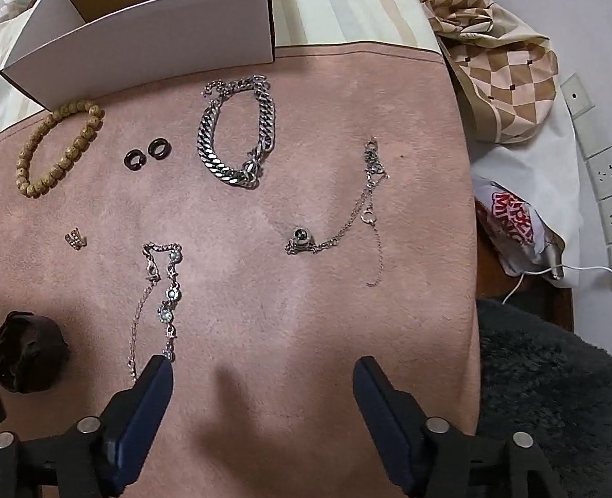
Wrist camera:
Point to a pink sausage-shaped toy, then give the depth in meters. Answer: No pink sausage-shaped toy in this image.
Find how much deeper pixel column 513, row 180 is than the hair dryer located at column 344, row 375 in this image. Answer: No hair dryer in view.
